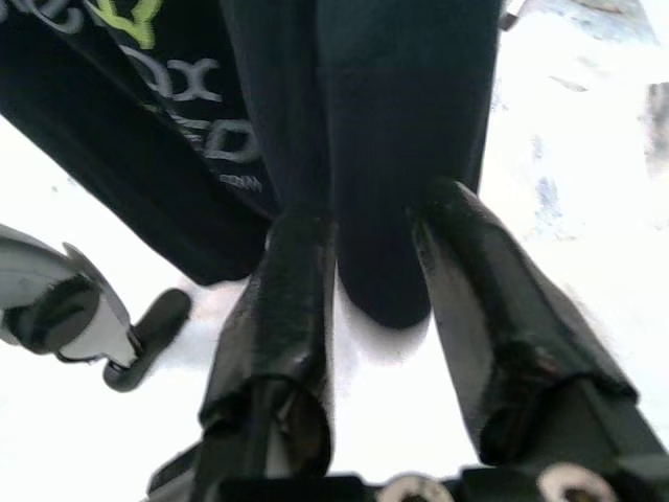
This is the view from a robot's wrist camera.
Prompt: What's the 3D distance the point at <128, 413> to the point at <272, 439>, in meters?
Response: approx. 0.727 meters

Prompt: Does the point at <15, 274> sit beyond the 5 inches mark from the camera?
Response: yes

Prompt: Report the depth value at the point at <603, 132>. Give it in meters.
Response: approx. 0.818 meters

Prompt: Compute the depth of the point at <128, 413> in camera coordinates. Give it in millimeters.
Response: approx. 669 millimeters

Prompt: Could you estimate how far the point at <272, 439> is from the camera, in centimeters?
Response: approx. 6.5 centimeters

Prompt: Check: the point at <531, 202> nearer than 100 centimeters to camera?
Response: yes

